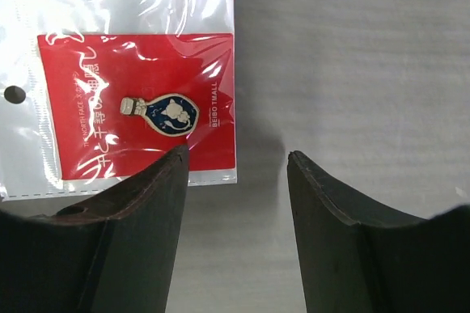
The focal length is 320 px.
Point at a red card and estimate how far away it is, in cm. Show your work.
Position in the image: (133, 96)
Endpoints: (52, 107), (233, 104)
Size in the image = sqrt((233 - 52)**2 + (107 - 104)**2) = 181 px
Actual size ~ 7.6 cm
Depth = focal length * actual size / size in the image = 320 * 7.6 / 181 = 13.4 cm
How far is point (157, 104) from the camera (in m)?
0.136
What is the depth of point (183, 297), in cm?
16.0
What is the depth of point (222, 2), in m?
0.138
